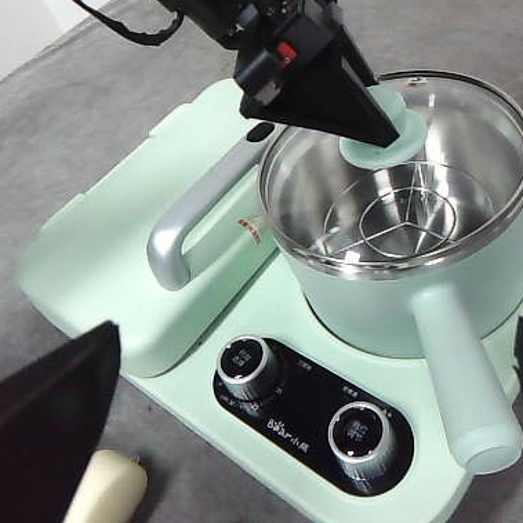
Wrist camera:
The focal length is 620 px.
EE vertical move in image to aim at the smooth bun at <111, 489>: Down
the smooth bun at <111, 489> ahead of fingertips along the gripper's axis: 7 inches
the smooth bun at <111, 489> left or right of hand: Left
